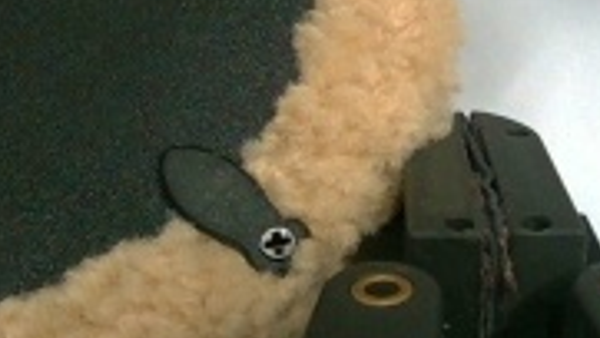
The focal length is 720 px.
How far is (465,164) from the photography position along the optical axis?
0.272 ft

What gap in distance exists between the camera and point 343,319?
65mm

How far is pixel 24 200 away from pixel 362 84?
0.126ft

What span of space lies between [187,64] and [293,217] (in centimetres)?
2.3

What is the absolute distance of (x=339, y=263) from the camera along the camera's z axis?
7.7 cm

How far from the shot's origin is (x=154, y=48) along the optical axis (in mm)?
87

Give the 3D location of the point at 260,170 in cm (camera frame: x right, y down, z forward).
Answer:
(-0.4, 0.0, 7.9)

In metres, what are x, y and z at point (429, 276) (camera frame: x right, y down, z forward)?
(0.013, 0.010, 0.069)

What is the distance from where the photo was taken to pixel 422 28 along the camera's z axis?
88mm

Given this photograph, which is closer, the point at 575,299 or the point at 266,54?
the point at 575,299

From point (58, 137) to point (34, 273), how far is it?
0.051ft

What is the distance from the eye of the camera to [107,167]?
0.262 feet

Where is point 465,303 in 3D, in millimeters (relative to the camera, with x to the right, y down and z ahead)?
(17, 14, 73)

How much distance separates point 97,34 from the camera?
8.8cm

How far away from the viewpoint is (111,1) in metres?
0.090

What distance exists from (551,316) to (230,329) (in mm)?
33

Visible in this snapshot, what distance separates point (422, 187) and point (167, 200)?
2.7 centimetres

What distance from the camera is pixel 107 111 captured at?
0.272 ft

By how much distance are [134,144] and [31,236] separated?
14 mm
